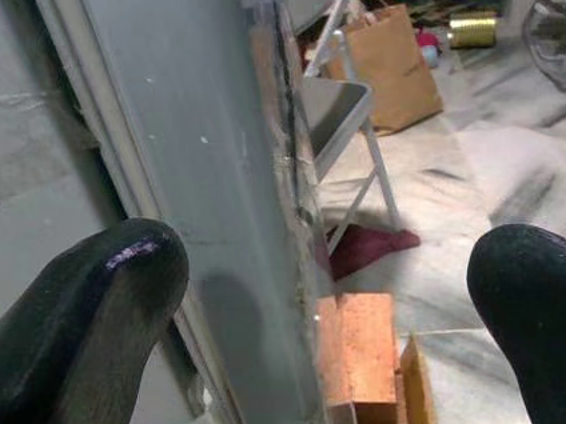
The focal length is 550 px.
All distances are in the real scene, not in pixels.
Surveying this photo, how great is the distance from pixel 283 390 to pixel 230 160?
89mm

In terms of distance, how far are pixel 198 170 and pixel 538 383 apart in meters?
0.087

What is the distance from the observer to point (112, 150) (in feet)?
0.420

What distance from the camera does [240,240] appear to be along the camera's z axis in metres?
0.144

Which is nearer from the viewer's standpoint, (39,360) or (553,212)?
(39,360)

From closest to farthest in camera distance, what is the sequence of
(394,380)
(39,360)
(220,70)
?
(39,360) < (220,70) < (394,380)

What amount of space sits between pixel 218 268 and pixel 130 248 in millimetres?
65

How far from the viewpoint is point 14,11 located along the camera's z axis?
0.117m

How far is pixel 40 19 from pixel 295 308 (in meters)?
0.104

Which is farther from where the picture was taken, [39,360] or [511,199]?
[511,199]

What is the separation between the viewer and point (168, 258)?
0.096 metres

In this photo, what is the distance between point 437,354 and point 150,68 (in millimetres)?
924

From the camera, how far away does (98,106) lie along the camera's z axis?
122mm

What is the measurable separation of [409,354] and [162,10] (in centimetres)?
89.1

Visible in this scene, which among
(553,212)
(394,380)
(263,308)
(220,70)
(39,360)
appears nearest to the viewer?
(39,360)

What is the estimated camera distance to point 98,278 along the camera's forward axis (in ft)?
0.243

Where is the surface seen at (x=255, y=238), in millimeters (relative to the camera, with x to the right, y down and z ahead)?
(-7, 7, 145)

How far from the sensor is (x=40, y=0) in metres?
0.111

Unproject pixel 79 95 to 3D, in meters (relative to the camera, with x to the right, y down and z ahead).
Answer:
(-0.046, -0.026, 0.122)

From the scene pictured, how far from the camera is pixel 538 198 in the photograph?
3.839ft

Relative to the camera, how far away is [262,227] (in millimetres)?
144

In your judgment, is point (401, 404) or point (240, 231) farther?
point (401, 404)

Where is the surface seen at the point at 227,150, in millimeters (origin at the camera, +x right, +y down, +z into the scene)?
(-13, -15, 131)
